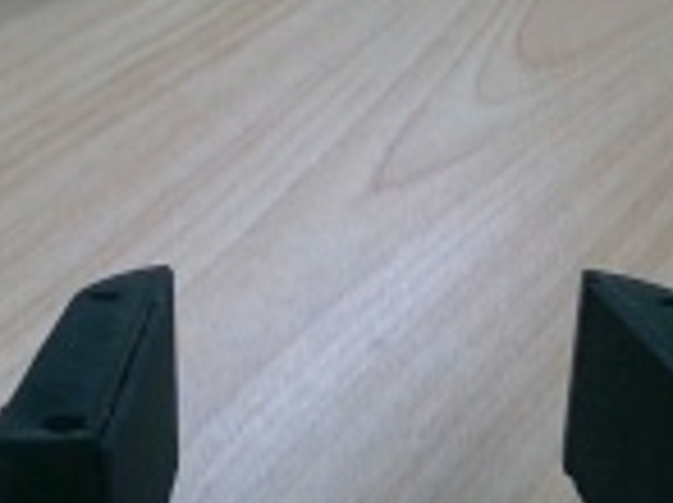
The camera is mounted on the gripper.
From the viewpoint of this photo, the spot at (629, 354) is 8.9 centimeters away.
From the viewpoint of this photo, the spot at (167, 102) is 19.0 centimeters away.
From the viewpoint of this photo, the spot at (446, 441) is 14.5 centimeters away.
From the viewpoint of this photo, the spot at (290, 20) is 20.9 centimeters away.
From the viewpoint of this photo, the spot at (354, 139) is 18.6 centimeters away.
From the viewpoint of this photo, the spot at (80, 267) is 16.3 centimeters away.
